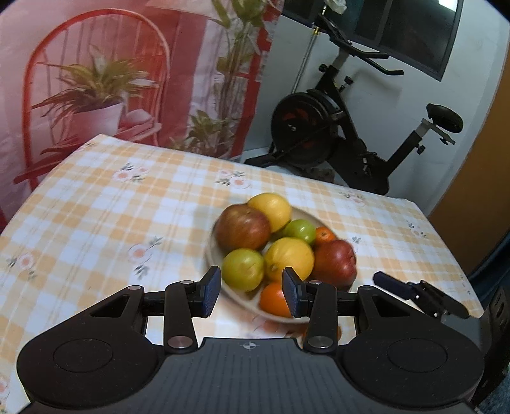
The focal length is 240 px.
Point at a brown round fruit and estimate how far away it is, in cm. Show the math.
Location: (241, 226)
Edge pixels: (214, 229), (270, 225)
Size in pixels = √((270 − 214)² + (229 − 225)²) = 56 px
Physical size ≈ 6.8 cm
Depth = focal length × physical size / size in pixels = 240 × 6.8 / 56 = 29.1 cm
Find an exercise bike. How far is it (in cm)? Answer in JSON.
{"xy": [307, 119], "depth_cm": 129.6}
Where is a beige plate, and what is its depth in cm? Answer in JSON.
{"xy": [215, 256], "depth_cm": 27.7}
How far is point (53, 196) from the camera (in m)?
0.295
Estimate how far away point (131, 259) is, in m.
0.263
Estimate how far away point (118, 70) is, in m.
0.433
